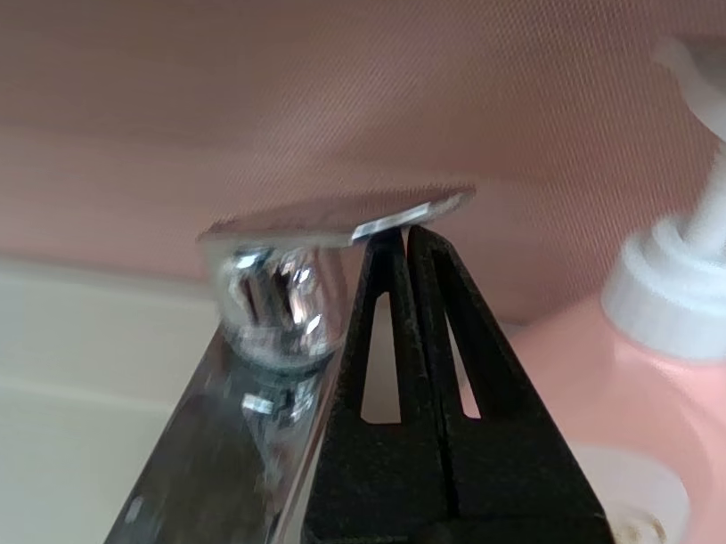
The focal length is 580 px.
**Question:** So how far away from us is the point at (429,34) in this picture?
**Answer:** Estimated at 19 centimeters.

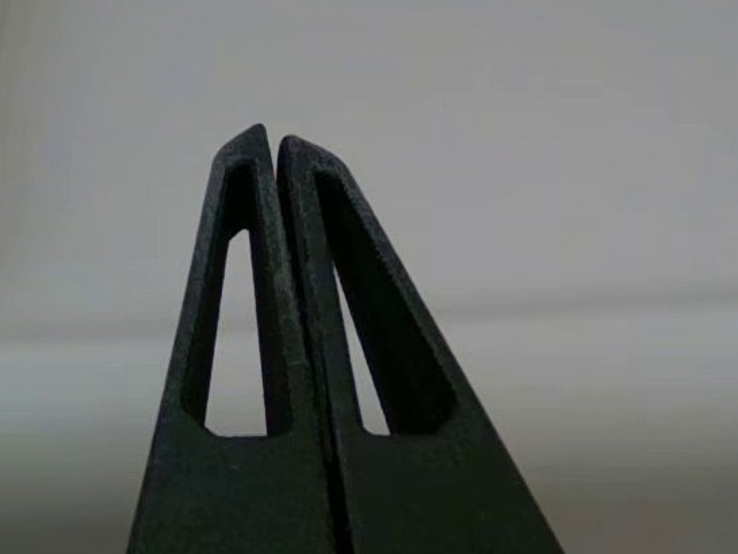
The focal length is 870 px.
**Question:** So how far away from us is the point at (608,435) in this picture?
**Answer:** Estimated at 21 centimeters.

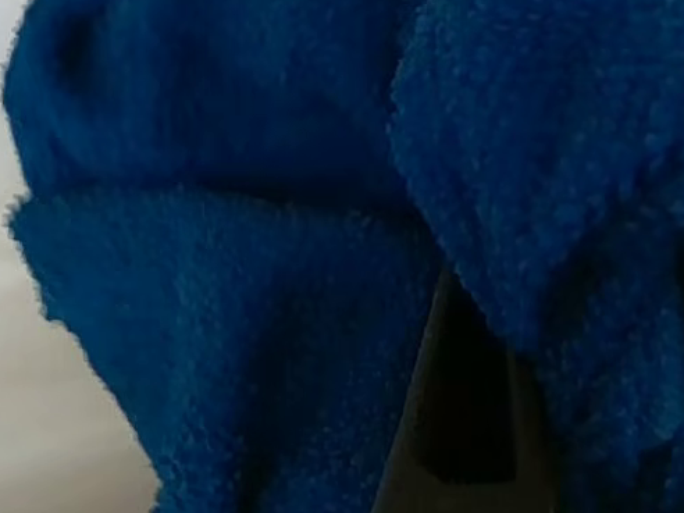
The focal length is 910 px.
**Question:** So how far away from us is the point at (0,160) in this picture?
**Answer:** Estimated at 21 centimeters.

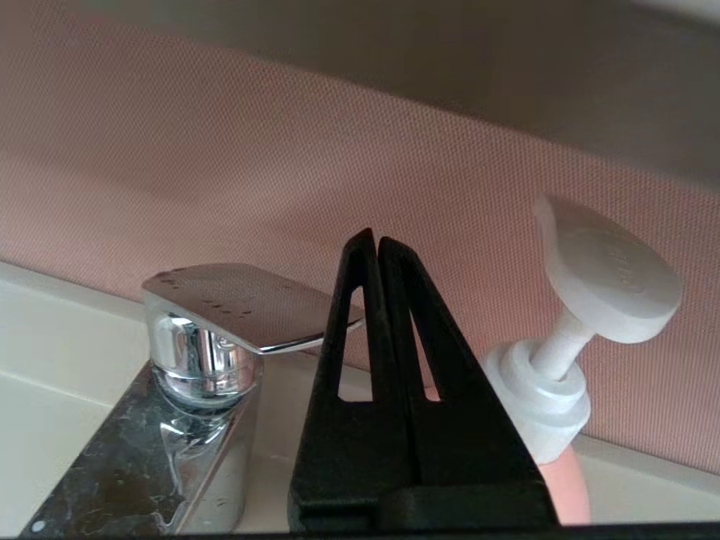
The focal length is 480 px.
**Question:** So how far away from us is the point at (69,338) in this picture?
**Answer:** Estimated at 26 centimeters.

